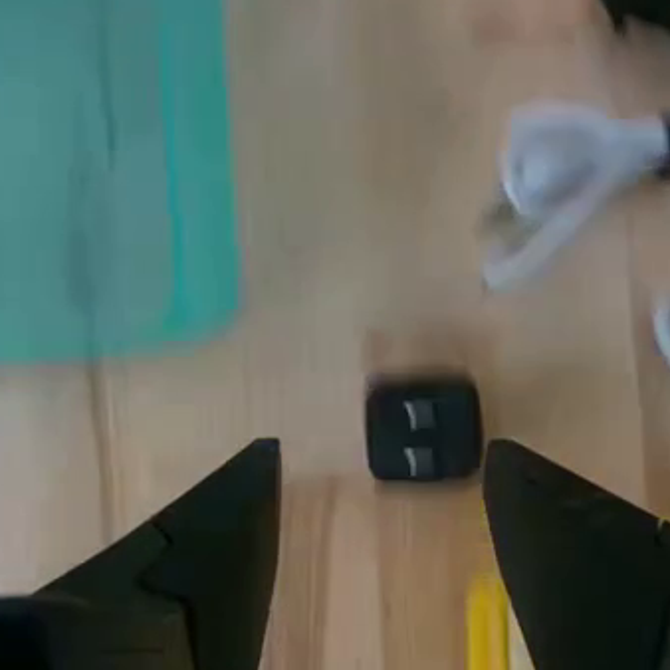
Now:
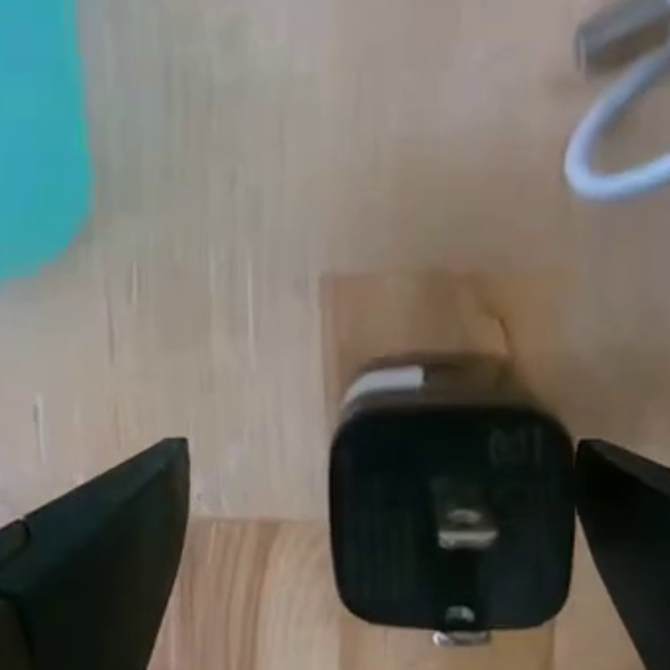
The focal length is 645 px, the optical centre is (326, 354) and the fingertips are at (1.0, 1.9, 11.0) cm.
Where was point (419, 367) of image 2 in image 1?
[415, 373]
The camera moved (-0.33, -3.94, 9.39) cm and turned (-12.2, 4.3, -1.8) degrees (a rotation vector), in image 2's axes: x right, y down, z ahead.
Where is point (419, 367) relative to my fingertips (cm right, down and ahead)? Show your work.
In image 1: (415, 373)
Lens distortion: small
Corrected for the turn = (415, 373) rotated by (12.2, -4.3, 1.8) degrees = (368, 237)
Disparity in y = 237 - 367 = -130 px
Pixels from centre = 237 - 354 = -117 px
Depth = (focal length * move down - pixels from centre * move ahead) / disparity = (645 * (-3.94) - (-117) * 9.39) / (-130) = (-2541.3 - (-1098.63)) / (-130) = -1442.67 / (-130) = 11.1 cm
Right of the camera = (x - centre x) * depth / focal length = (419 - 326) * 11.1 / 645 = 1.6 cm
Down from the camera = (y - centre y) * depth / focal length = (367 - 354) * 11.1 / 645 = 0.2 cm
From the fingertips = (right, down, depth) - fingertips = (1.6, 0.2, 11.1) - (1.0, 1.9, 11.0) = (0.6, -1.7, 0.1) cm
Between the fingers? maybe
